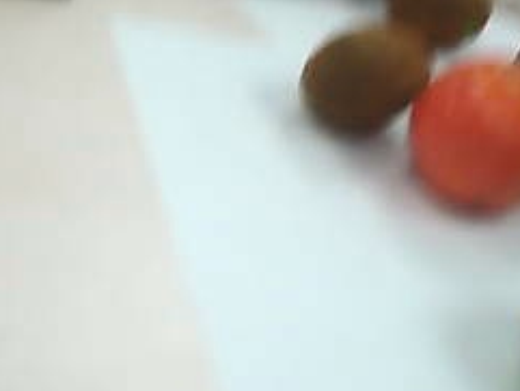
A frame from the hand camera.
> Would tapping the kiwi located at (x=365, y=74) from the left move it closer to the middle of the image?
no
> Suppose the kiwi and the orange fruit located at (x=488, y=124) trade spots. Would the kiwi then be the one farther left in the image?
no
